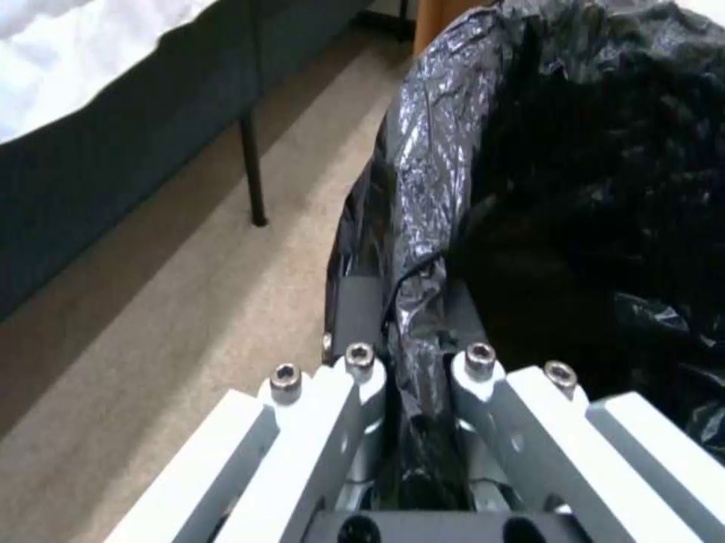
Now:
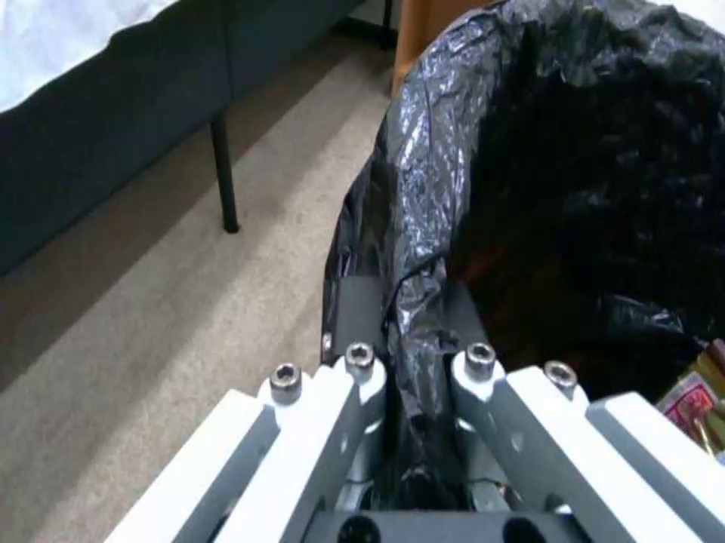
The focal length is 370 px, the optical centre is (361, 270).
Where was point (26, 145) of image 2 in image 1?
[84, 144]
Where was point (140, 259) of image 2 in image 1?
[175, 254]
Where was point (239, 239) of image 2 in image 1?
[268, 232]
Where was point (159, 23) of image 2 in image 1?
[199, 22]
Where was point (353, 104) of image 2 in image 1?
[373, 96]
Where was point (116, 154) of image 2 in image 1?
[159, 150]
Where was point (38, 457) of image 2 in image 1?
[93, 439]
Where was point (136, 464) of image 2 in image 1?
[181, 445]
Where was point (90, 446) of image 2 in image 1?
[138, 429]
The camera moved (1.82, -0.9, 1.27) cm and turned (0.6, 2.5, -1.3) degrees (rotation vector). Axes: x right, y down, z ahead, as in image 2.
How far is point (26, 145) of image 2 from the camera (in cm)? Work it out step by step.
Match in image 1: (84, 144)
Lens distortion: small, but non-square pixels can throw off triangulation
Depth ≈ 30.2 cm
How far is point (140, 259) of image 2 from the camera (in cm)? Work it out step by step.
Match in image 1: (175, 254)
Lens distortion: small
With the camera's turn undone = (175, 254) rotated by (-0.6, -2.5, 1.3) degrees = (155, 253)
Parallax in x = 155 - 140 = 15 px
Pixels from centre = 155 - 361 = -206 px
Depth = (focal length · move right - pixels from centre · move ahead) / parallax = (370 · 1.82 - (-206) · 1.27) / 15 = (673.4 - (-261.62)) / 15 = 935.02 / 15 = 62.3 cm
